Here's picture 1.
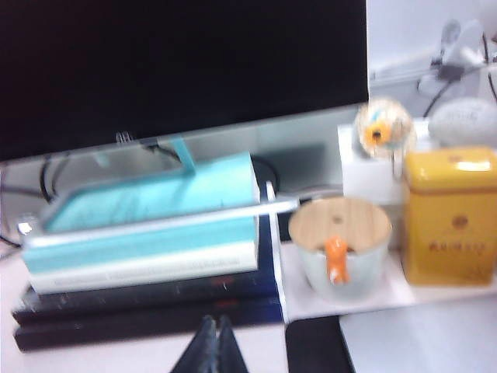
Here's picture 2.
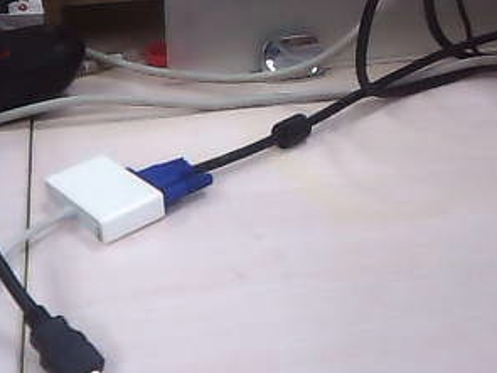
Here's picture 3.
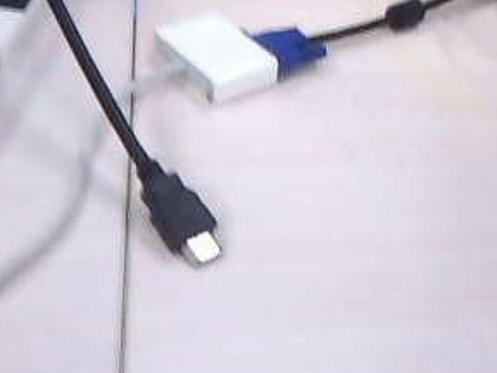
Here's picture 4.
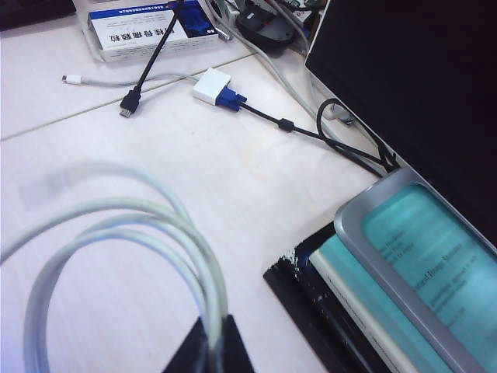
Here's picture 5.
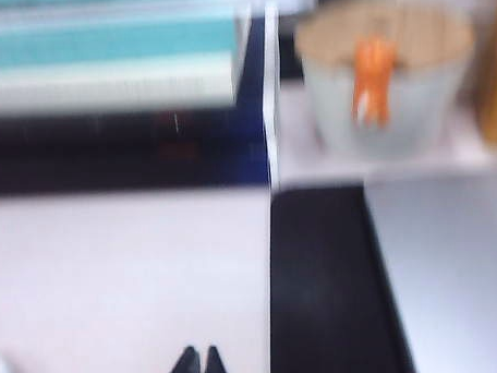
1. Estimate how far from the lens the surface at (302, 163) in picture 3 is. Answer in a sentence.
The camera sees the surface at (302, 163) in picture 3 at a depth of 0.351 m.
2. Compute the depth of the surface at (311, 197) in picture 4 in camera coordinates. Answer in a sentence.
Judging by eye, the surface at (311, 197) in picture 4 is 0.484 m from the camera.
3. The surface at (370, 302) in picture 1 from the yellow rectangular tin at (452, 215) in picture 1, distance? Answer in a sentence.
From the surface at (370, 302) in picture 1 to the yellow rectangular tin at (452, 215) in picture 1 it is 0.121 m.
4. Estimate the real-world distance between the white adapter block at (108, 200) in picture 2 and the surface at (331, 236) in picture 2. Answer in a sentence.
Going straight from the white adapter block at (108, 200) in picture 2 to the surface at (331, 236) in picture 2 covers 0.114 m.
